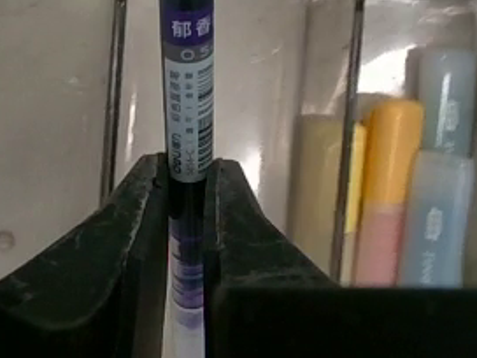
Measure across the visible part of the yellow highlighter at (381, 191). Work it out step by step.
Physical size: about 1.8 cm
Edges: (364, 190), (408, 194)
Size in pixels = sqrt((408 - 364)^2 + (194 - 190)^2) = 44 px
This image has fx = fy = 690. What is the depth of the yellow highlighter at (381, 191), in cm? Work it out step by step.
Distance = focal length * physical size / size in pixels = 690 * 1.8 / 44 = 28.2 cm
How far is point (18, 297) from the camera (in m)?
0.08
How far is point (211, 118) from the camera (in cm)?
13.1
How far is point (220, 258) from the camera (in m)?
0.09
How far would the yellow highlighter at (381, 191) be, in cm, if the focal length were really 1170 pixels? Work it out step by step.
Distance = focal length * physical size / size in pixels = 1170 * 1.8 / 44 = 47.9 cm
